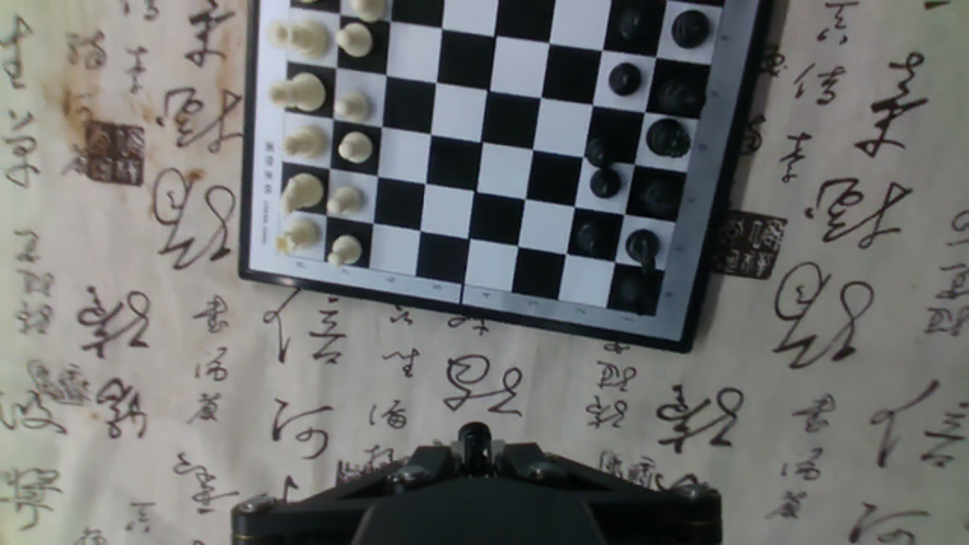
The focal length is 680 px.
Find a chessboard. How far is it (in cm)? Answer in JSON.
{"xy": [492, 138], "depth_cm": 30.1}
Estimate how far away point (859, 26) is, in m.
0.29
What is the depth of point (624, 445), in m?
0.35
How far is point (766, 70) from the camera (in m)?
0.29
